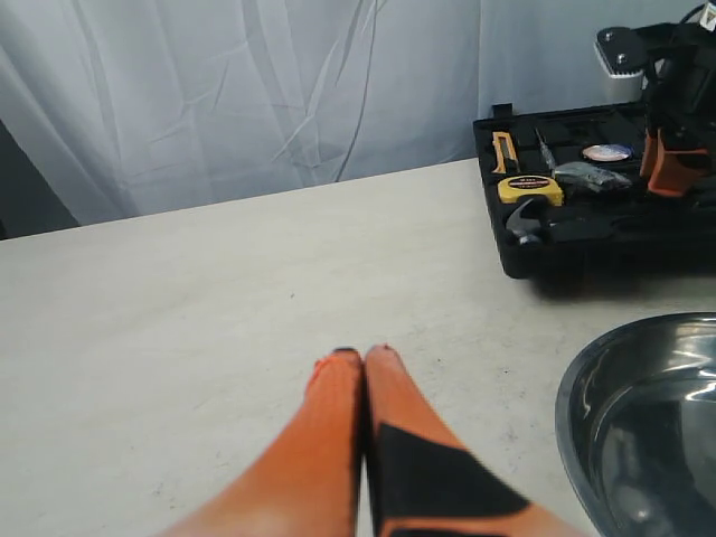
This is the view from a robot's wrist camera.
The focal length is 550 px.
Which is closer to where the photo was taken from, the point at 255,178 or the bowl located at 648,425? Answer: the bowl located at 648,425
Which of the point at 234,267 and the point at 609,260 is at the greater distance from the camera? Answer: the point at 234,267
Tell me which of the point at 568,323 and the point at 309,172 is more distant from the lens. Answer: the point at 309,172
